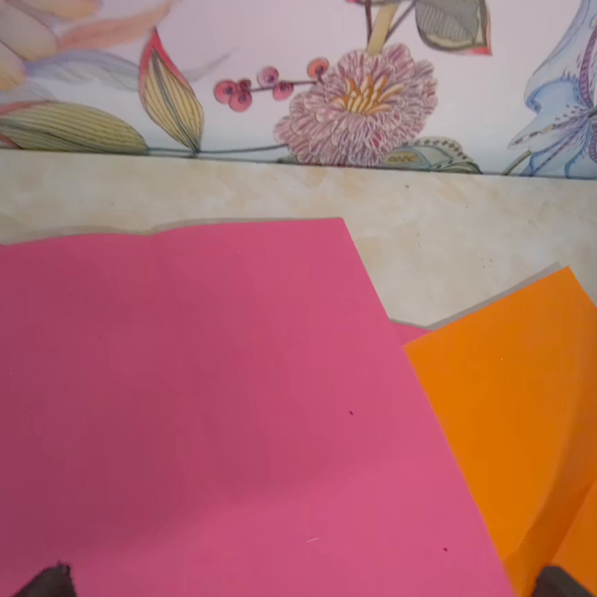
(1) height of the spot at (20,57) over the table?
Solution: 0.039m.
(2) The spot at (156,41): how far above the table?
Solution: 0.052m.
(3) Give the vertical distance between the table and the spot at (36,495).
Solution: 0.000m.
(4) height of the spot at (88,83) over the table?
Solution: 0.030m.
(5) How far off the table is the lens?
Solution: 0.183m.
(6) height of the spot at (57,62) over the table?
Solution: 0.038m.
